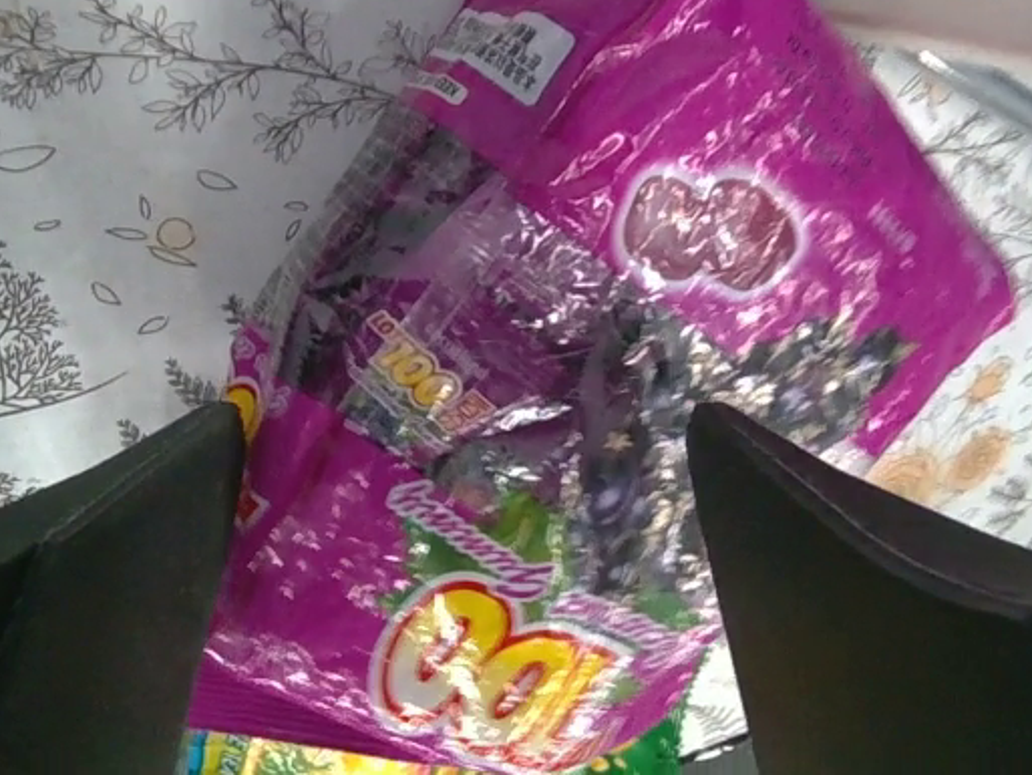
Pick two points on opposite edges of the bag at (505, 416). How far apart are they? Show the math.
Physical span ≈ 15.1 cm
Opposite edges: (239, 730), (834, 31)
Span in pixels = √((834 - 239)² + (730 - 31)²) = 918 px
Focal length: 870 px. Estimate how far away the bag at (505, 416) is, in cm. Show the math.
Depth = focal length × physical span / span in pixels = 870 × 15.1 / 918 = 14.3 cm
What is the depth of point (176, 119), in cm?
17.2
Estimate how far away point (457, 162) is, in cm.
13.7
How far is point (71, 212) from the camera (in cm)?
17.2
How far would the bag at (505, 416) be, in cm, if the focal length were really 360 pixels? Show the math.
Depth = focal length × physical span / span in pixels = 360 × 15.1 / 918 = 5.9 cm
